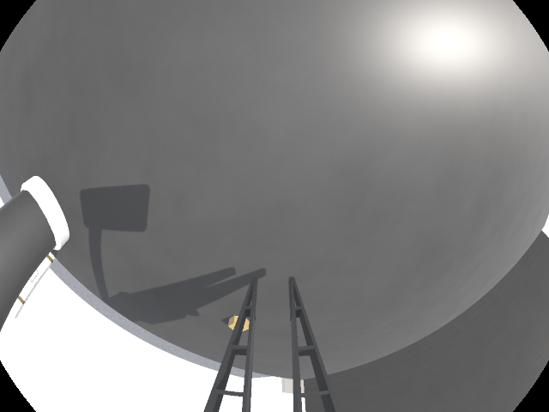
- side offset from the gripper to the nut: 4 centimeters to the left
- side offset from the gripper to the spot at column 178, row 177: 6 centimeters to the left
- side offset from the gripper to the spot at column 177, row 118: 5 centimeters to the left
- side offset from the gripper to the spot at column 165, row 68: 5 centimeters to the left
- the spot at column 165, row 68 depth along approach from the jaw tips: 2 centimeters
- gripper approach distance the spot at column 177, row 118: 2 centimeters
